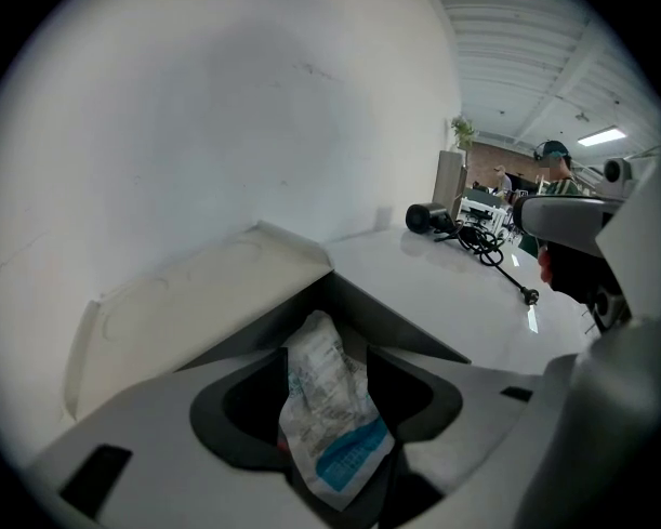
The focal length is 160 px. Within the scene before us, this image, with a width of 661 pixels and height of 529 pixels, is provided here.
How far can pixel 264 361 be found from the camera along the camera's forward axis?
0.230 ft

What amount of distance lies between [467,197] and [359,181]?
12.334ft

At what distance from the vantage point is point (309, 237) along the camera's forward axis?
0.305m

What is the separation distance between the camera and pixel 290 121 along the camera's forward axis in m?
0.190

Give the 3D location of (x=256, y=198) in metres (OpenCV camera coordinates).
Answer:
(-0.101, -0.092, 0.207)

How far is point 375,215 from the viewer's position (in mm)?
458

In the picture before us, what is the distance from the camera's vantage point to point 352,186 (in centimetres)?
33.8

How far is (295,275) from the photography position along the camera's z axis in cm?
13.0

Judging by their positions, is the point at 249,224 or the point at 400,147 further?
the point at 400,147

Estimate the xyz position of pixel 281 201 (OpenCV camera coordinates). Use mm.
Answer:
(-74, -97, 237)

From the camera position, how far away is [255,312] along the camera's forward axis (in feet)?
0.328

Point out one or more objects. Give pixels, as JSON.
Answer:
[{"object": "packet", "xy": [329, 415]}]

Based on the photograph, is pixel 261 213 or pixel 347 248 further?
pixel 347 248

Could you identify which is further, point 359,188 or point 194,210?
point 359,188

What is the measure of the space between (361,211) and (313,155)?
196mm

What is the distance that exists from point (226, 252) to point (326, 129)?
25.4 cm

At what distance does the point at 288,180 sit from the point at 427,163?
0.763 m

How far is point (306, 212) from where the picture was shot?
0.915ft
